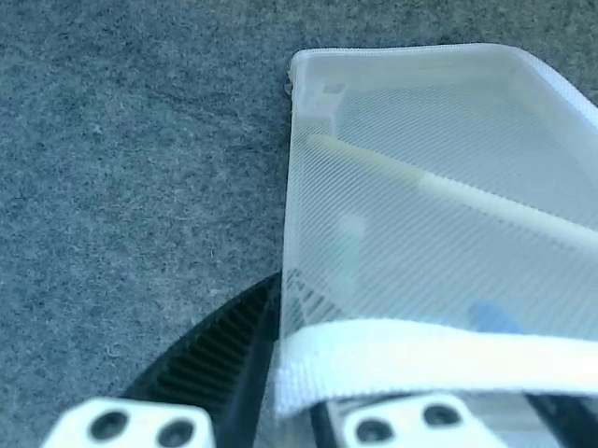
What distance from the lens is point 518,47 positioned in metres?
0.248

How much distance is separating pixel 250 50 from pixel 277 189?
0.274 ft

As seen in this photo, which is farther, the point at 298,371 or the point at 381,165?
the point at 381,165

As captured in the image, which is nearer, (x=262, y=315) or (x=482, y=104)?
(x=262, y=315)

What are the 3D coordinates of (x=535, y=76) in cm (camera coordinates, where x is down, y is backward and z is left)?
(-8.5, -24.4, -13.6)

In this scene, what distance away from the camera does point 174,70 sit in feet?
0.826

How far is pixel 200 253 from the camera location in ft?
0.818

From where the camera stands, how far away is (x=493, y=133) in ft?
0.796

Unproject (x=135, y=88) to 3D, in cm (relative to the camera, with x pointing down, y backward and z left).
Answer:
(-8.1, -25.2, 9.6)

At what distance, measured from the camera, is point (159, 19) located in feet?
0.828

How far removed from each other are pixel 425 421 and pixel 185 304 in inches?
7.78

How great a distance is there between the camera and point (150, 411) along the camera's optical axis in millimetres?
76

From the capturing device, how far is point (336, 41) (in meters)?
0.250

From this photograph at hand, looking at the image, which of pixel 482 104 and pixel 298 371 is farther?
pixel 482 104

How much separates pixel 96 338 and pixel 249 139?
14.8cm

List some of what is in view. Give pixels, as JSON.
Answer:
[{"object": "translucent mesh pouch", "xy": [439, 204]}]

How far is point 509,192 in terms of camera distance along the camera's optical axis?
0.236 metres

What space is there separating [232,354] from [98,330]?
0.183m
